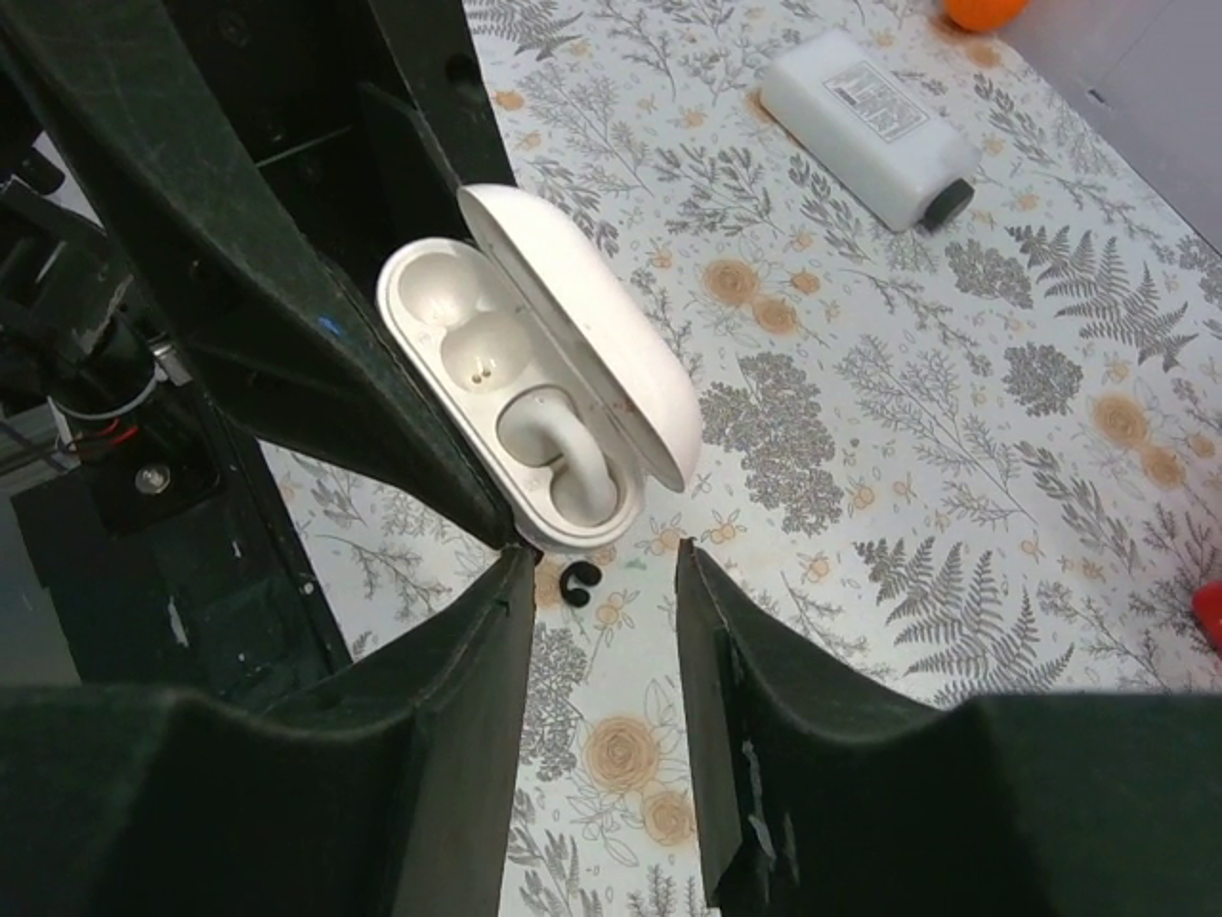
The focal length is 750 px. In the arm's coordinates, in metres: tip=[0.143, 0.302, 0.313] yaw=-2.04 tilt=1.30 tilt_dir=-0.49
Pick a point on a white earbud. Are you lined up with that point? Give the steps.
White earbud: pixel (541, 430)
Going straight down, the gripper lands at: (604, 563)
Error right in the image ≈ -0.013 m
Error up in the image ≈ 0.016 m
Image right, in the arm's axes = (cos(yaw), sin(yaw)) = (cos(-2.04), sin(-2.04)) = (-0.452, -0.892)
Image up, in the arm's axes = (-sin(yaw), cos(yaw)) = (0.892, -0.452)
Move = error right × image right + error up × image up = -0.013 × (-0.452, -0.892) + 0.016 × (0.892, -0.452) = (0.020, 0.004) m
Target = tip + move = (0.143, 0.302) + (0.020, 0.004) = (0.163, 0.306) m
Distance to move = √(0.020² + 0.004²) = 0.02040 m
Lined up (within 0.02 m)? 0.02040 ≥ 0.02, so no
